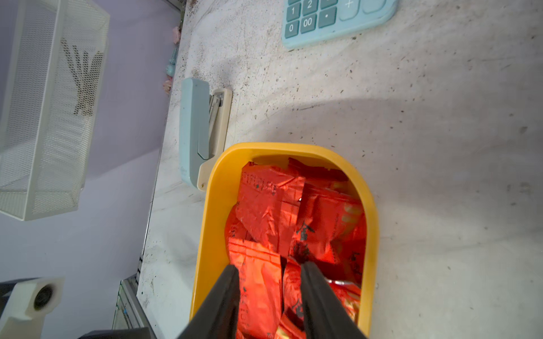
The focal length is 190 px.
Relative to where the gripper currently aims, the red sachet @ (270, 188) lies 1 millimetre to the right and 7 millimetres up.
The remaining forward travel before the fingers are even with the red sachet @ (270, 188) is 61 millimetres.
